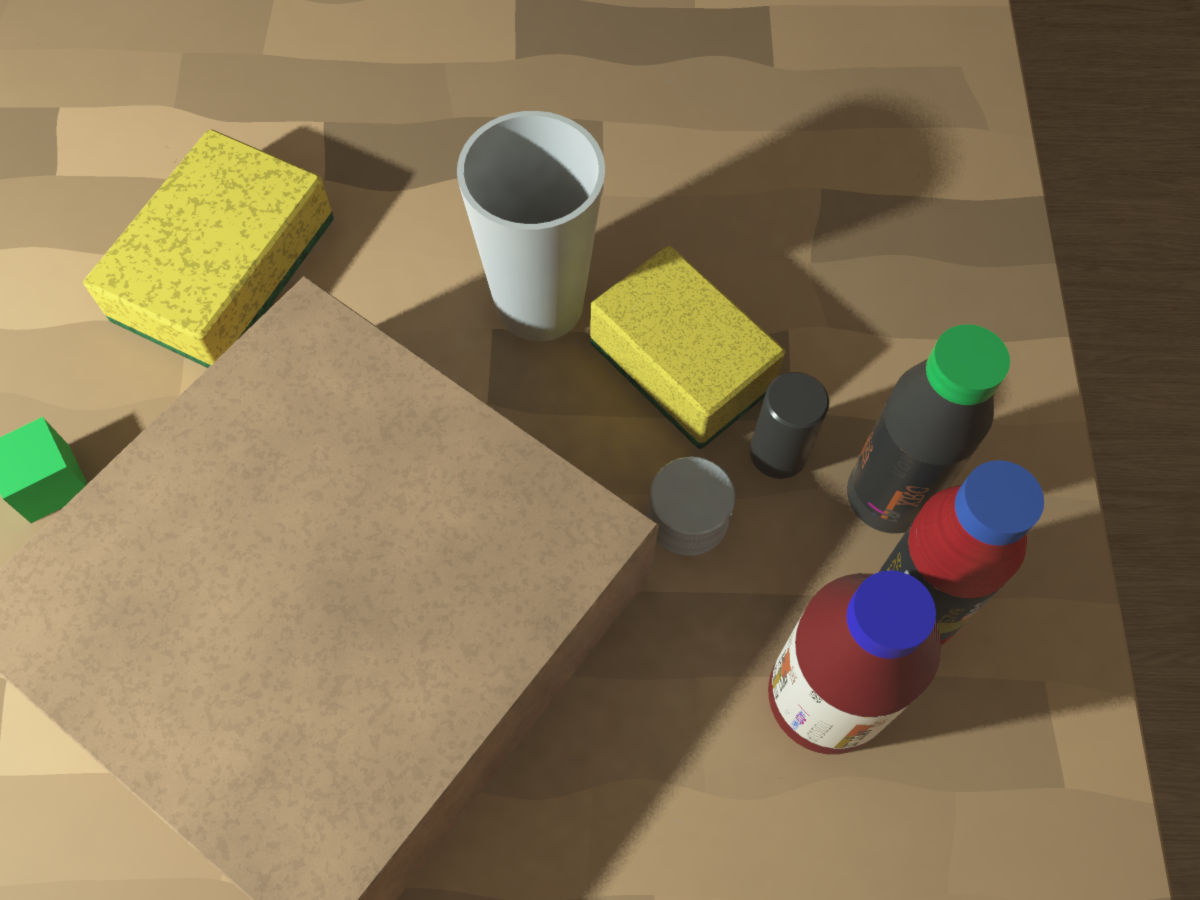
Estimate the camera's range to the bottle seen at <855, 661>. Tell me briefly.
About 17.5 inches.
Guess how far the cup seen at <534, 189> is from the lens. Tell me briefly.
About 23.2 inches from the camera.
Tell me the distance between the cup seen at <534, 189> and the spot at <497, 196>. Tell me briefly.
Straight line: 0.8 inches.
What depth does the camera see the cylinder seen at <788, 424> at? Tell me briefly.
I'd estimate 21.3 inches.
